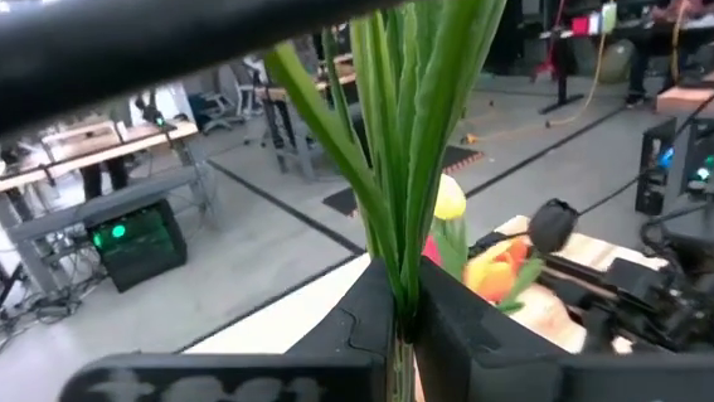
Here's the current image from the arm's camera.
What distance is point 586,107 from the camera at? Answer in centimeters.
415.3 cm.

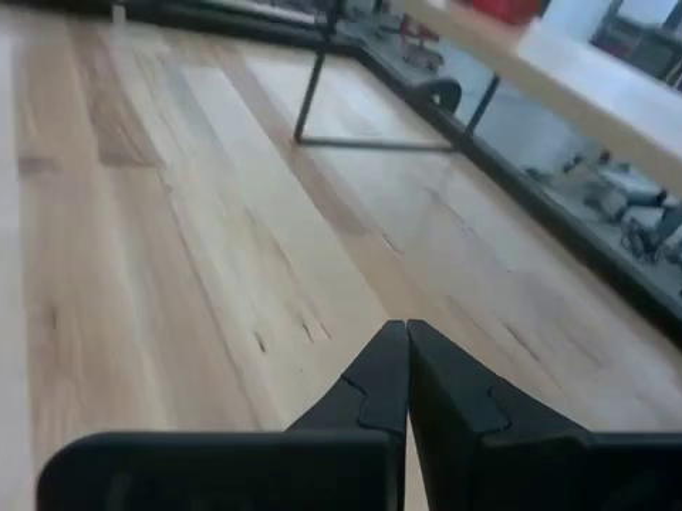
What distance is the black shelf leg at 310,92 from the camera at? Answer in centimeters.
37.7 cm.

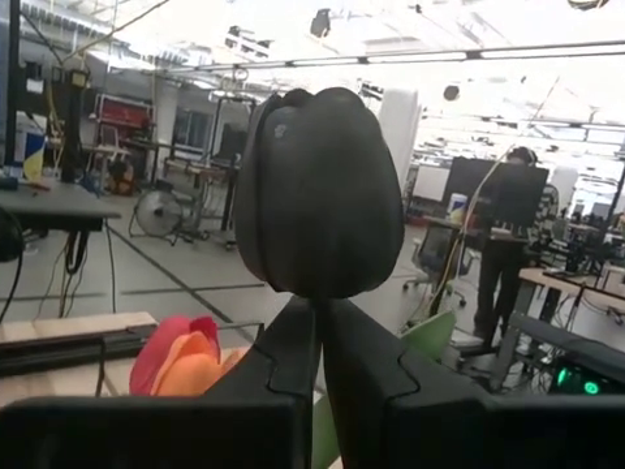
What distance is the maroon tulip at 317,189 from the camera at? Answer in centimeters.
9.0 cm.

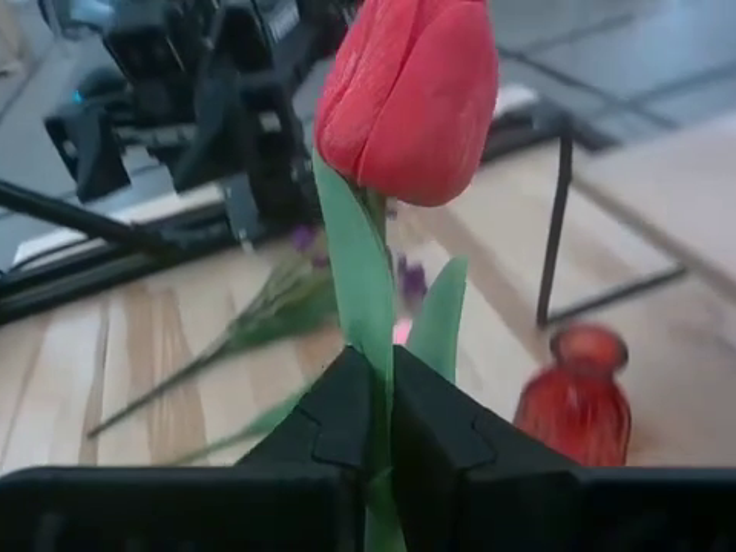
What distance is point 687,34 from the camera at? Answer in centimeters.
279.8 cm.

